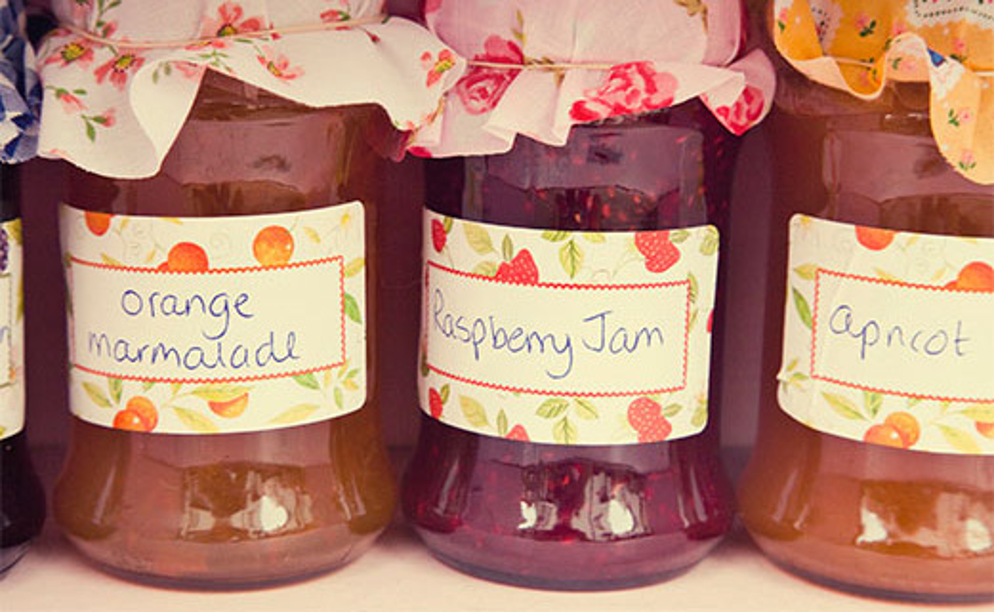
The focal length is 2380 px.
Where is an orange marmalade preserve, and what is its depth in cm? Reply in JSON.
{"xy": [222, 330], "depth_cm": 53.6}
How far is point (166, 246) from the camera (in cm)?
53.1
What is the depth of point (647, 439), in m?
0.552
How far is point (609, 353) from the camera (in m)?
0.544
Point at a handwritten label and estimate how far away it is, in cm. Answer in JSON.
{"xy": [216, 321], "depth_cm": 53.6}
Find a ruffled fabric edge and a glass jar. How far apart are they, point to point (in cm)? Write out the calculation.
Ruffled fabric edge: at (268, 63), depth ≈ 51.6 cm
Glass jar: at (260, 468), depth ≈ 55.0 cm
Offset across the image ≈ 9.0 cm
Depth offset = 55.0 − 51.6 = 3.4 cm
Total distance = √(offset across the image² + depth offset²) = √(9.0² + 3.4²) = 9.6 cm
